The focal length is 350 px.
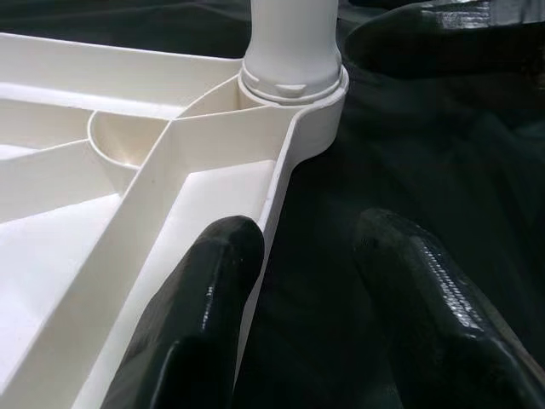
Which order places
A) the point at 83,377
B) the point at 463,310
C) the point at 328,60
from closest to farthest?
the point at 463,310 → the point at 83,377 → the point at 328,60

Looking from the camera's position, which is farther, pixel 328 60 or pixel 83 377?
pixel 328 60

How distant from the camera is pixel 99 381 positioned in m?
0.111

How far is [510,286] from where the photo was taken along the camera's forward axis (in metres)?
0.133

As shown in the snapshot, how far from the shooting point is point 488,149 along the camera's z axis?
0.178 meters

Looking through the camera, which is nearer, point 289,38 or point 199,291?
point 199,291

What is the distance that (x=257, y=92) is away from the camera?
161 mm

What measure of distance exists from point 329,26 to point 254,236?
10.5cm

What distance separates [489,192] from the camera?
16.1 centimetres

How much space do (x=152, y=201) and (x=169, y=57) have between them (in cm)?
8.3

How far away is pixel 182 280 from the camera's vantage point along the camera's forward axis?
0.065m

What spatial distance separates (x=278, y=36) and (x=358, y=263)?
10.4cm

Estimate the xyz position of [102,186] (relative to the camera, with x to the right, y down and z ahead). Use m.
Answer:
(-0.075, -0.008, 0.149)

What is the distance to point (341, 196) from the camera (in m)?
0.164

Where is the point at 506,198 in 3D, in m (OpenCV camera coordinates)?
(0.106, -0.003, 0.159)

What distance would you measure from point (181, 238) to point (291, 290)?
0.054 meters

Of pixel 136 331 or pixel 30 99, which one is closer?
pixel 136 331

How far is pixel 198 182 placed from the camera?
0.565 feet

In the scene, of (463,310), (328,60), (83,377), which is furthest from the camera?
(328,60)

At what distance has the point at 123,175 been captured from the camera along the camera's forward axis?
0.149 meters

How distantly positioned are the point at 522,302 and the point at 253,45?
0.500ft

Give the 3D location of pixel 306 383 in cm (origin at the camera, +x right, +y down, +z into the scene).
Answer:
(0.9, 5.6, 10.9)
